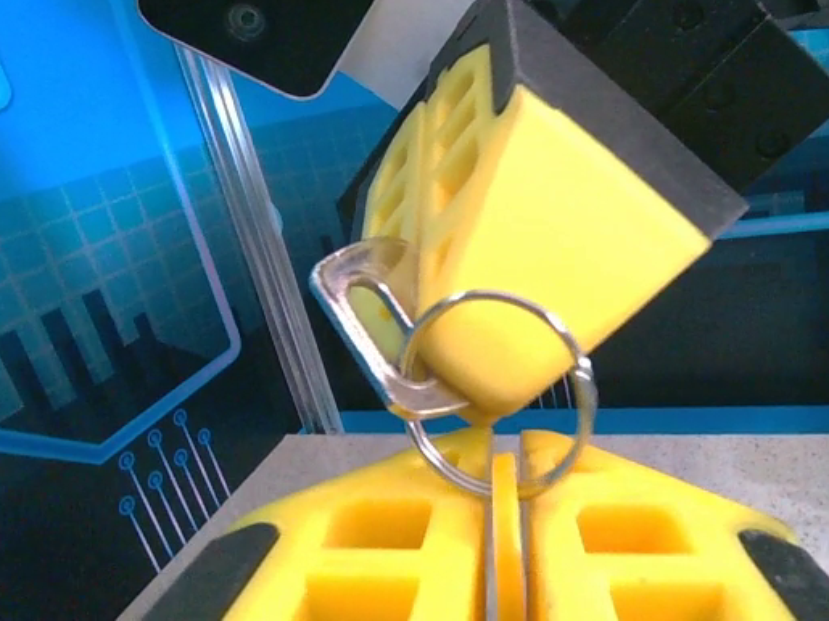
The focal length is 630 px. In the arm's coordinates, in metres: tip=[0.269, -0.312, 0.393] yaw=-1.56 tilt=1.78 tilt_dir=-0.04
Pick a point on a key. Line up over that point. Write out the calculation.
Key: pixel (350, 329)
Going straight down, the gripper lands at: (505, 464)
Offset right in the picture ≈ -0.010 m
Offset up in the picture ≈ -0.017 m, ignoring height (the point only appears above the landing spot because of the viewpoint)
Picture right, in the arm's axes = (cos(yaw), sin(yaw)) = (cos(-1.56), sin(-1.56)) = (0.011, -1.000)
Picture up, in the arm's axes = (-sin(yaw), cos(yaw)) = (1.000, 0.011)
Move = offset right × picture right + offset up × picture up = -0.010 × (0.011, -1.000) + (-0.017) × (1.000, 0.011) = (-0.017, 0.010) m
New position = tip + move = (0.269, -0.312) + (-0.017, 0.010) = (0.252, -0.302) m
Distance to move = √((-0.017)² + 0.010²) = 0.01972 m
Lined up before moving (within 0.02 m)? 0.01972 < 0.02, so yes
